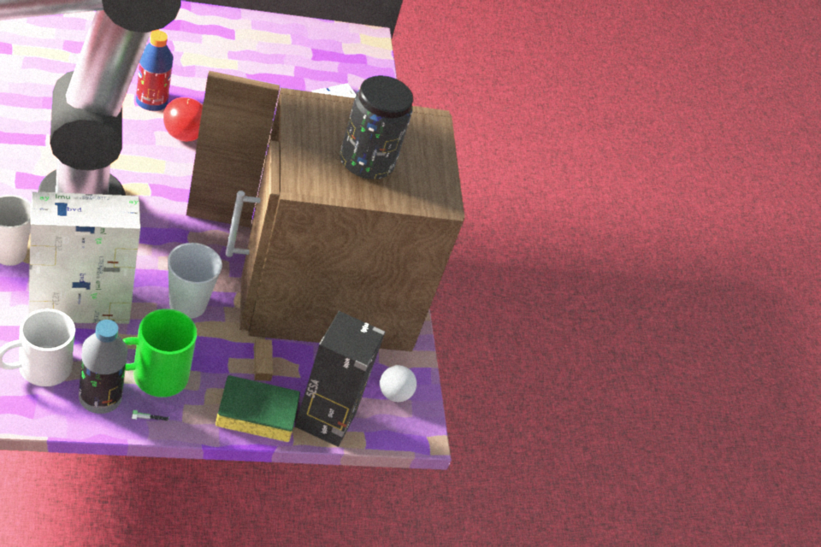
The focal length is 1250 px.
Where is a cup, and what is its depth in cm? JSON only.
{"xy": [192, 269], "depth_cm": 198.4}
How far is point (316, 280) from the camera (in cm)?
189.6
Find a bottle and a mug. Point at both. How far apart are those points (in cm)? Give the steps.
Bottle: at (103, 369), depth ≈ 174.9 cm
Mug: at (159, 365), depth ≈ 181.4 cm
Gap in the image plane ≈ 6.6 cm
Depth gap = 181.4 − 174.9 = 6.5 cm
Total distance = √(gap in the image plane² + depth gap²) = √(6.6² + 6.5²) = 9.3 cm
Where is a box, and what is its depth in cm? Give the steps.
Pixel: (84, 255)
Edge pixels: (29, 256), (136, 260)
Apparent size = √((136 − 29)² + (260 − 256)²) = 107 px
Physical size ≈ 15.0 cm
Depth = focal length × physical size / apparent size = 1250 × 15.0 / 107 = 175.2 cm
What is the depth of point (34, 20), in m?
2.354
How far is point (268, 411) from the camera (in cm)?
185.8
